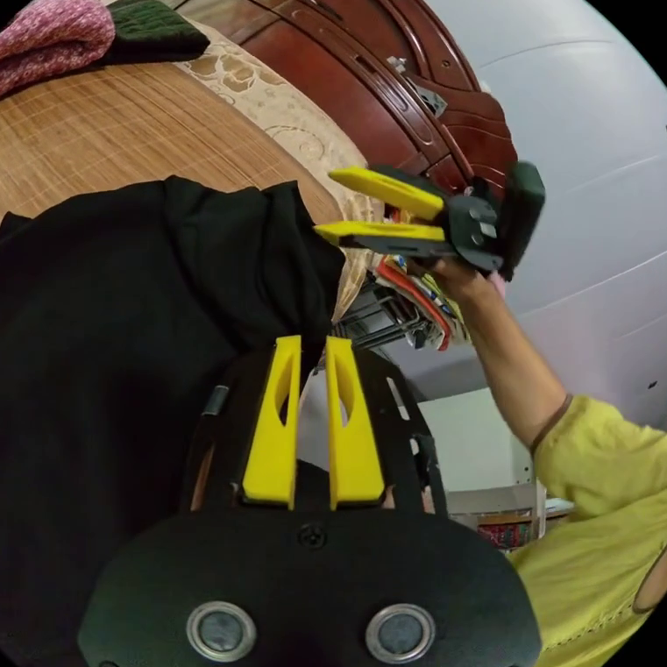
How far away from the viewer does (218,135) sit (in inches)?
17.95

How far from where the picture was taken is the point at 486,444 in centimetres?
103.1

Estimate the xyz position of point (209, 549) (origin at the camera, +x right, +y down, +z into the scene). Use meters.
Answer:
(-0.026, 0.048, 0.037)

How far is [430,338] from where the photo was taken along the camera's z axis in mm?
1126

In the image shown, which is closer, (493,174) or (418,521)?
(418,521)

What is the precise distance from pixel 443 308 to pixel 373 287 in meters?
0.301

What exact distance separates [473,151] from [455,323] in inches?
34.65

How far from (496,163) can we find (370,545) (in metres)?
1.516

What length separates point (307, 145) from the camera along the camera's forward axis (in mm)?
694

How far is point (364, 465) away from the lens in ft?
0.220

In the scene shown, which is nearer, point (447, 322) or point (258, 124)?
point (258, 124)

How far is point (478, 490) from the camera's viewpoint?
0.914m

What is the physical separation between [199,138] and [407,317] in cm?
98.4

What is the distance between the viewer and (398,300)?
102.7 centimetres

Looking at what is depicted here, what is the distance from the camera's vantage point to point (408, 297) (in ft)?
3.174

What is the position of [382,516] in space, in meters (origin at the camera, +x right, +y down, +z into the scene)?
(0.013, 0.044, 0.049)

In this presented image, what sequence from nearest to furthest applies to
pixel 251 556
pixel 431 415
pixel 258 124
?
pixel 251 556 < pixel 258 124 < pixel 431 415

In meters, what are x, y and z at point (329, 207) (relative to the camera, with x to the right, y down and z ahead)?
(-0.008, -0.389, 0.709)

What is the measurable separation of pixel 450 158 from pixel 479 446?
1.350 meters

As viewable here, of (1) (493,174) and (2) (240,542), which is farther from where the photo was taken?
(1) (493,174)

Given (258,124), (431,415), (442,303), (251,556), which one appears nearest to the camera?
(251,556)

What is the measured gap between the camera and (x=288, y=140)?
65.5 centimetres
